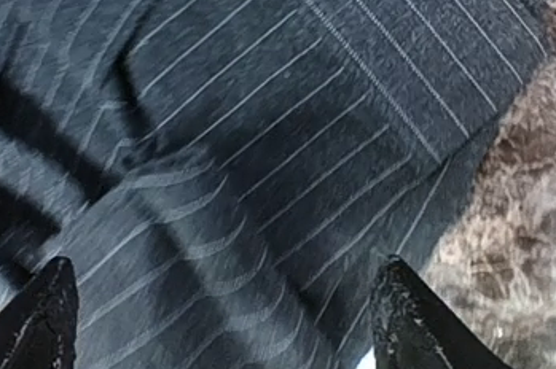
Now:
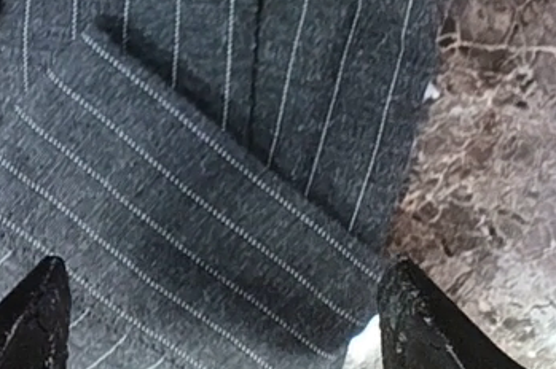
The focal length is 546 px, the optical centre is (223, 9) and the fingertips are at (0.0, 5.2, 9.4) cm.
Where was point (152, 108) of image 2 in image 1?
out of view
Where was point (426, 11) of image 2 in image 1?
out of view
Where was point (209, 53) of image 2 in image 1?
out of view
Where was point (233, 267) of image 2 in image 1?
[437, 14]
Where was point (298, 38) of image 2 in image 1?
out of view
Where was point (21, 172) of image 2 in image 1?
out of view
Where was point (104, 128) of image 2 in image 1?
out of view
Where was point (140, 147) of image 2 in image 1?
out of view
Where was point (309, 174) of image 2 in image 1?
out of view
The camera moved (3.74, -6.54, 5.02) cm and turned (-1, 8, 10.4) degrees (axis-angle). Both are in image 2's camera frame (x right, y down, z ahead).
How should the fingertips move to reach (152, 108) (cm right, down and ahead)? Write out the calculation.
Same point in image 1: out of view, so can't triangulate
Depth by eye ~ 11.2 cm
Right of the camera = (x - centre x) * depth / focal length = (152 - 223) * 11.2 / 546 = -1.5 cm
Down from the camera = (y - centre y) * depth / focal length = (108 - 9) * 11.2 / 546 = 2.0 cm
From the fingertips = (right, down, depth) - fingertips = (-1.5, 2.0, 11.2) - (0.0, 5.2, 9.4) = (-1.5, -3.2, 1.8) cm
Between the fingers? no
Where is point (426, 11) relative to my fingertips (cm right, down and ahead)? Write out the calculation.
Same point in image 1: out of view, so can't triangulate
Depth by eye ~ 9.7 cm
Right of the camera ~ 3.8 cm
Down from the camera ~ 0.1 cm
From the fingertips = (right, down, depth) - fingertips = (3.8, 0.1, 9.7) - (0.0, 5.2, 9.4) = (3.8, -5.1, 0.3) cm
Between the fingers? no
